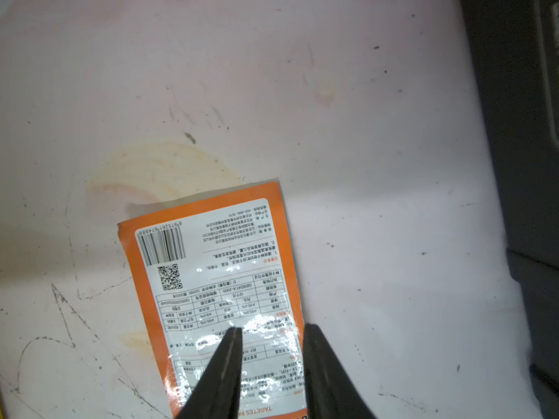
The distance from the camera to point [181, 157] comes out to 0.15m.
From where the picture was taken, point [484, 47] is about 0.12m away.
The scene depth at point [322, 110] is 0.14m.
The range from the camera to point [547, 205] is 0.11m.
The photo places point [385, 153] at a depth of 0.14m.
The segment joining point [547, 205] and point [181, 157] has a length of 0.19m.
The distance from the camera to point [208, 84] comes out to 0.14m.
